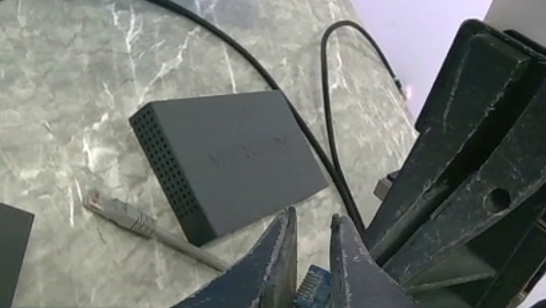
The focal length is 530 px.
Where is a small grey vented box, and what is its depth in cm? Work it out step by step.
Location: (230, 156)
Opposite edges: (200, 98), (260, 217)
Apparent size = √((260 − 200)² + (217 − 98)²) = 133 px
Physical size ≈ 9.8 cm
Distance = focal length × physical size ÷ apparent size = 530 × 9.8 ÷ 133 = 39.1 cm
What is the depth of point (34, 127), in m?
0.295
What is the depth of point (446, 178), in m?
0.179
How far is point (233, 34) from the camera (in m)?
0.510
